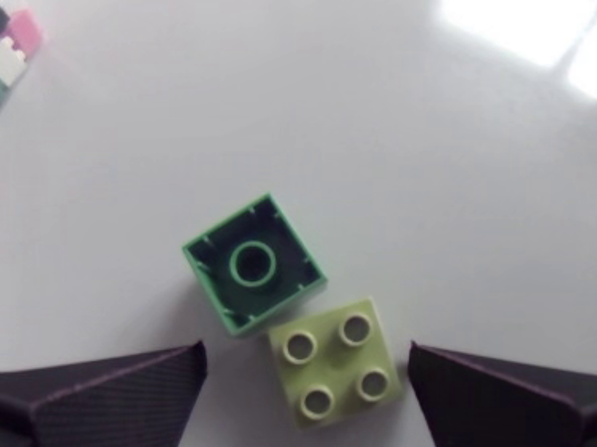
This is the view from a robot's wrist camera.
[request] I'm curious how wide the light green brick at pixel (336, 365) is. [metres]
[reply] About 0.03 m, judging by the image.
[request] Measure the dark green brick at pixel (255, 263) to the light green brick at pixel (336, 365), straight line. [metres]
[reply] Around 0.04 m.
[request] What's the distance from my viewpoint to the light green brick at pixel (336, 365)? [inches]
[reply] The depth is 4 in.
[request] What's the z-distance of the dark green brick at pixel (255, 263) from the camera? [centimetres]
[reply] The depth is 11 cm.
